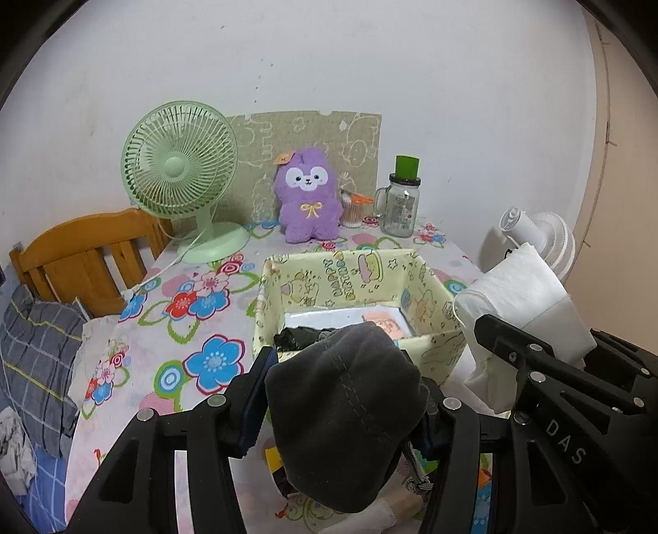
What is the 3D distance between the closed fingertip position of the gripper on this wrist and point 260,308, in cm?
11.7

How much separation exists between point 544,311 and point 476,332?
0.044 meters

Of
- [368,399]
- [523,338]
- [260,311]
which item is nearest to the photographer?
[368,399]

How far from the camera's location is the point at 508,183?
66.2cm

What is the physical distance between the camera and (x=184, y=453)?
0.616 ft

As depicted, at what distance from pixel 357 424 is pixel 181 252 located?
545mm

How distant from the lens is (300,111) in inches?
19.04

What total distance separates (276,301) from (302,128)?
1.475ft

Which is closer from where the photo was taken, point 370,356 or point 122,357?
point 370,356

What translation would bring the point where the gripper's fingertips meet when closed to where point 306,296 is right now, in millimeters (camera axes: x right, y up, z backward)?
(-33, 23, -201)

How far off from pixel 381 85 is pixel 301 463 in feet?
2.266

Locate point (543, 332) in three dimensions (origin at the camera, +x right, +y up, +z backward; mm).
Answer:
(112, -24, -96)

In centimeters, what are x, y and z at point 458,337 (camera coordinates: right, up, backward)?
(11.4, -4.5, -20.4)

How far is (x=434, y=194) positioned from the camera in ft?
2.179

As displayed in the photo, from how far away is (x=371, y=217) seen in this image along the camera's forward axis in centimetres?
66.4

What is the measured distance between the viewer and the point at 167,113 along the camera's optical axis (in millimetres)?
265

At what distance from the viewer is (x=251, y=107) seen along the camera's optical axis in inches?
17.95

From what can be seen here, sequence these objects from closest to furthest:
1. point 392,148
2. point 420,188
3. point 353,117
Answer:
point 353,117 → point 392,148 → point 420,188

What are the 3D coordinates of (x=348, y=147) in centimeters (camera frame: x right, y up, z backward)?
(4.3, 34.7, -55.7)

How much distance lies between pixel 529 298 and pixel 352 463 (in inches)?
4.78

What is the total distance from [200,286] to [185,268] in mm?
87

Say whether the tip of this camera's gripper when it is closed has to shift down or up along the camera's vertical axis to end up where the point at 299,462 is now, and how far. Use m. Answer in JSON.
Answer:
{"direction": "down", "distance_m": 0.027}

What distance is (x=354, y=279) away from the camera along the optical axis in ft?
1.080

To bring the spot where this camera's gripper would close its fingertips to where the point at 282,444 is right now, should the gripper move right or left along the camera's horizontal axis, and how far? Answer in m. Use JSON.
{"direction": "left", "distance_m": 0.017}

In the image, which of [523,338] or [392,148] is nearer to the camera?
[523,338]

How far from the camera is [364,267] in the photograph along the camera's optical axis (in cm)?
32.2
